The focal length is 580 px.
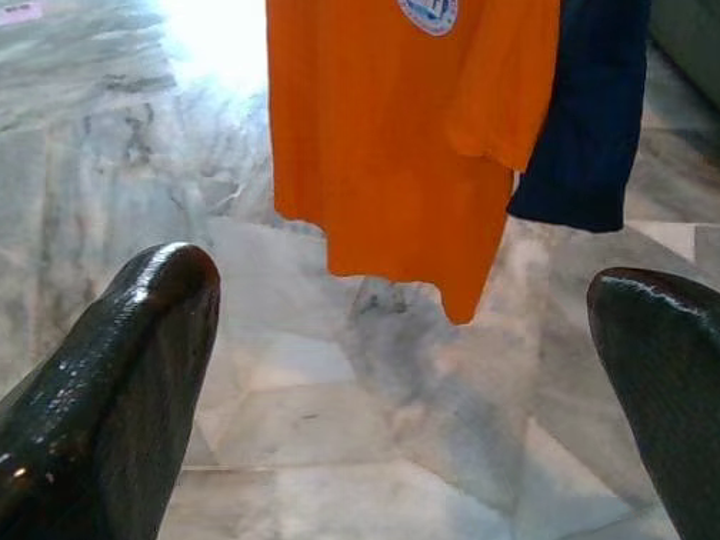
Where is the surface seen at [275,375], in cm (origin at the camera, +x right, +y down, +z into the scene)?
(-12.8, 15.7, 87.0)

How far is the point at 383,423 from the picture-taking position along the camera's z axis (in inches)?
32.24

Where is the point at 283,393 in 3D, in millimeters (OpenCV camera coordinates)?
(-112, 180, 850)

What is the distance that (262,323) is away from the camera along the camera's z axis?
0.93m

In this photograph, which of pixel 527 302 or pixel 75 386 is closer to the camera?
pixel 75 386

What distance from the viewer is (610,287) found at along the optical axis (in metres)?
0.10

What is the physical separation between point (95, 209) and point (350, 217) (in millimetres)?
598

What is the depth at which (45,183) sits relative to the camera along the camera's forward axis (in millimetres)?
1149

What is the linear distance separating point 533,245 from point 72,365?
3.320ft

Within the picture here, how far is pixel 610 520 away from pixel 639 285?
0.76 meters

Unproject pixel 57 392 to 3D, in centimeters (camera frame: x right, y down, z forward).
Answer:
(-3.2, 1.3, 6.2)

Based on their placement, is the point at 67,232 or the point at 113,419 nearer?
the point at 113,419

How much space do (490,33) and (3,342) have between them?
87.3cm

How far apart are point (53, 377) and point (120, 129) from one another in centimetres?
133.2

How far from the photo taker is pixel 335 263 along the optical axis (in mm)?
850

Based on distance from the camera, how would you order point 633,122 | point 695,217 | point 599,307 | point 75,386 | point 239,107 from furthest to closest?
point 239,107
point 695,217
point 633,122
point 599,307
point 75,386

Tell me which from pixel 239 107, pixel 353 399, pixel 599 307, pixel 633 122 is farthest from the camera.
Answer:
pixel 239 107

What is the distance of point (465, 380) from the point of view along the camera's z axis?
856mm

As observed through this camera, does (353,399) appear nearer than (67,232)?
Yes

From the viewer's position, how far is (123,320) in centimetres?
7.2

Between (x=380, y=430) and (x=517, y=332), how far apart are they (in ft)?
0.89

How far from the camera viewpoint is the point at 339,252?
828 mm

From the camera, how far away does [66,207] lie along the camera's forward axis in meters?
1.10
